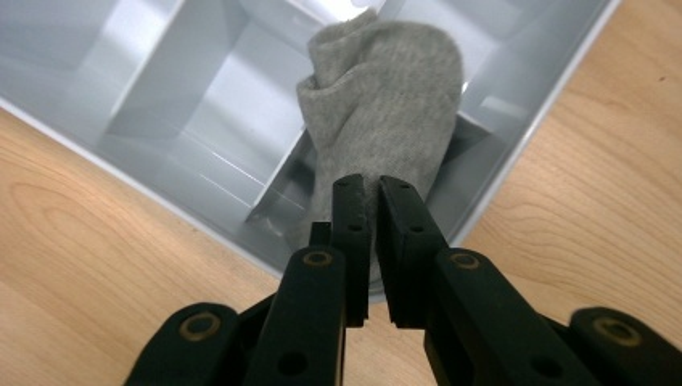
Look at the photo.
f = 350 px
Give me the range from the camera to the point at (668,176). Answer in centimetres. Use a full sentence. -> The point at (668,176) is at a depth of 18.5 centimeters.
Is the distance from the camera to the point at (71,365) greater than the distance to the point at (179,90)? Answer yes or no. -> yes
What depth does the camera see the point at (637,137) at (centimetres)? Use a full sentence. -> The distance between the lens and the point at (637,137) is 18.3 centimeters.
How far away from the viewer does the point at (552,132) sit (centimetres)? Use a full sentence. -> Relative to the camera, the point at (552,132) sits at a depth of 18.3 centimeters.
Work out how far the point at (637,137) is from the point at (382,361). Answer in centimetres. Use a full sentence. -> The vector from the point at (637,137) to the point at (382,361) has a length of 18.1 centimeters.
